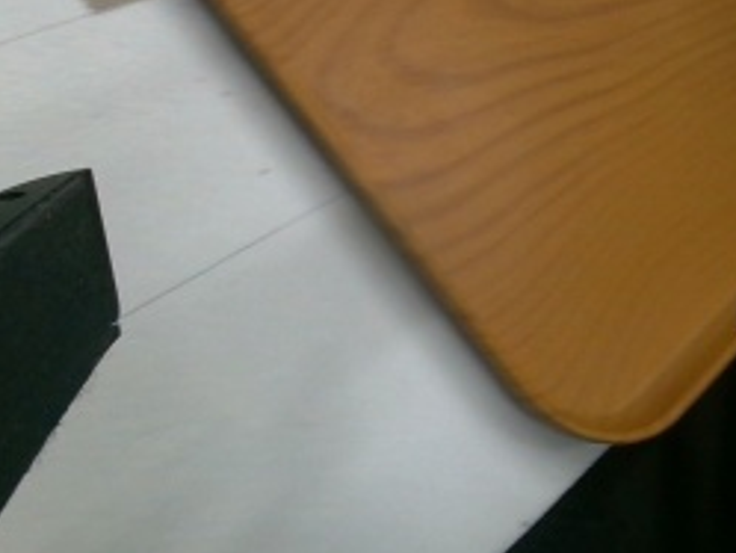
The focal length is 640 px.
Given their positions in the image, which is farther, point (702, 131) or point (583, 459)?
point (702, 131)

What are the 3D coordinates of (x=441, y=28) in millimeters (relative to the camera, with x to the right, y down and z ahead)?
(27, -90, 227)

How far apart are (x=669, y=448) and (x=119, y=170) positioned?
17.8 centimetres

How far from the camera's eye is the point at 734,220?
8.98 inches

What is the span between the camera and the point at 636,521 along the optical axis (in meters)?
0.178

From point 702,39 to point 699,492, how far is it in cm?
18.4

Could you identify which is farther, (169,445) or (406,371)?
(406,371)

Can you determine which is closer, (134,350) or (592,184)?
(134,350)

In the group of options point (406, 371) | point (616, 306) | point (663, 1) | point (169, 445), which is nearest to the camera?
point (169, 445)

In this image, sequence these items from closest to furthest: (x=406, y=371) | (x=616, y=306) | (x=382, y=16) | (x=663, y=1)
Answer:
1. (x=406, y=371)
2. (x=616, y=306)
3. (x=382, y=16)
4. (x=663, y=1)

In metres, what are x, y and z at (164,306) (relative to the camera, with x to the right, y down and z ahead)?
(-0.053, 0.008, 0.170)

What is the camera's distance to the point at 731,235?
0.225 m

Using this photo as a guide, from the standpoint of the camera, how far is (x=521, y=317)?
19.2cm

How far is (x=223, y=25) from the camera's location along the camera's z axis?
0.210 metres

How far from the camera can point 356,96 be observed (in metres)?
0.207

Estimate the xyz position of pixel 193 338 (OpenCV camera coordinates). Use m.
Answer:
(-0.045, 0.016, 0.169)

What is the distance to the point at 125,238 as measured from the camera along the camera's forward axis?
17.4 centimetres

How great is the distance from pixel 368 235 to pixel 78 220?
0.119 metres

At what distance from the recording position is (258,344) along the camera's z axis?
0.566ft

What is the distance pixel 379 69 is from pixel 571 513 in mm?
149

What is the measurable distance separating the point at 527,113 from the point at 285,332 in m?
0.117

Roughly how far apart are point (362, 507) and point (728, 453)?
0.373ft

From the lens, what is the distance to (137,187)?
0.180 m
